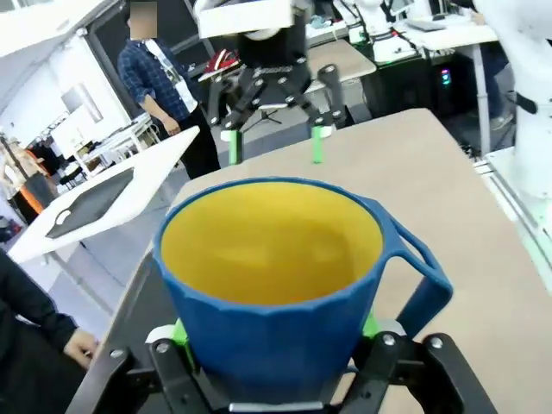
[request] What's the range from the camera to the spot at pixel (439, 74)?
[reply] About 2004 millimetres.
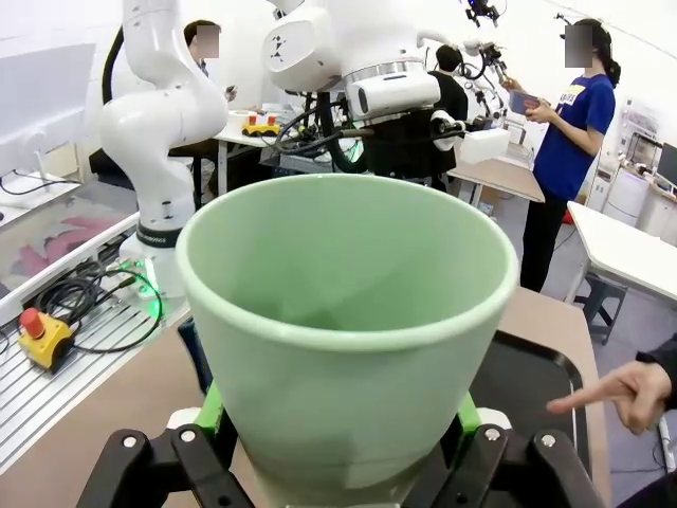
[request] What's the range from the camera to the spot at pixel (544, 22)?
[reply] About 3085 millimetres.
